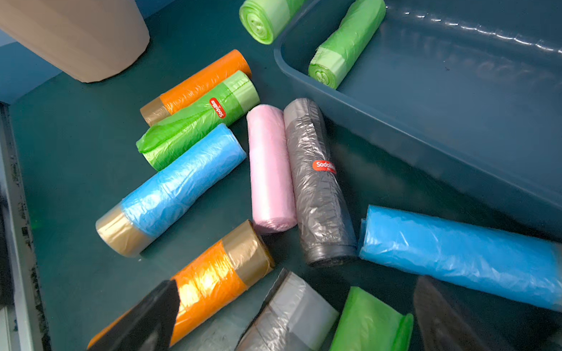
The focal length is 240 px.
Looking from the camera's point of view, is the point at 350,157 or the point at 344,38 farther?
the point at 344,38

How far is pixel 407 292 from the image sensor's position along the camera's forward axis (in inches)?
7.99

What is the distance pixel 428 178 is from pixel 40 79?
0.687m

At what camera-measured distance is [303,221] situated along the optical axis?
0.677 feet

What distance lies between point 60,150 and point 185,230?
267mm

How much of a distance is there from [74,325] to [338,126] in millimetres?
334

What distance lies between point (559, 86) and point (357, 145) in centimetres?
22.9

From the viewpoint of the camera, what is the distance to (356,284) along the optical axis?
0.214 m

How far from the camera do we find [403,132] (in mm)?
194

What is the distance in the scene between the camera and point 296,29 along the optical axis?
27.9cm

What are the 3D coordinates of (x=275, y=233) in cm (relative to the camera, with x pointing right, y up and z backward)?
(-0.5, -5.3, -24.5)

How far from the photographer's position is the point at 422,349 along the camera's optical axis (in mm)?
186

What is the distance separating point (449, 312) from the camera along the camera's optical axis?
7.6 cm

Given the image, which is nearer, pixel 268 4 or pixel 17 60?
pixel 268 4

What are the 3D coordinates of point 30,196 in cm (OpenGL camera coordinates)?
(-34.2, -2.6, -33.8)

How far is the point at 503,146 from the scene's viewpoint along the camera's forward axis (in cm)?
23.9

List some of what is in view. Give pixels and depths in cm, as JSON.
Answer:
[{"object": "storage box", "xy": [446, 174], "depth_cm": 20.8}, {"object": "loose rolls", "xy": [181, 183], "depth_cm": 25.1}]

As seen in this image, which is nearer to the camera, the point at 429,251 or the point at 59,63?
the point at 429,251
